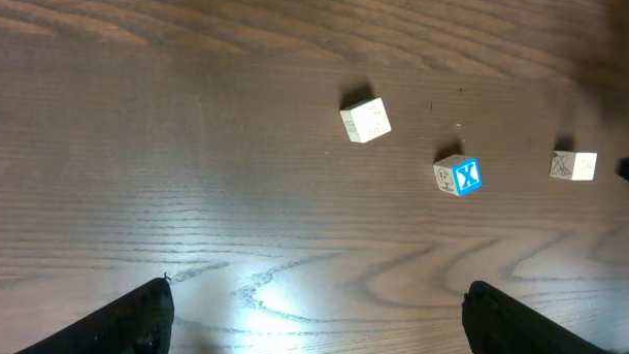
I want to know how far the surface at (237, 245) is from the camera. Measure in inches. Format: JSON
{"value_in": 11.8}
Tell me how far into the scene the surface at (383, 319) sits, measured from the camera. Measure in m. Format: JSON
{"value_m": 0.355}
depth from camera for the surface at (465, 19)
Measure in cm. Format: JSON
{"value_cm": 32.7}
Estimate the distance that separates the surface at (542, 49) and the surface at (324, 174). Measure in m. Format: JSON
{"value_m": 0.280}
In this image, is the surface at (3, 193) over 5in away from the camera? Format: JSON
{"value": true}
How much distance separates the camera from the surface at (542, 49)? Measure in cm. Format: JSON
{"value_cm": 35.8}
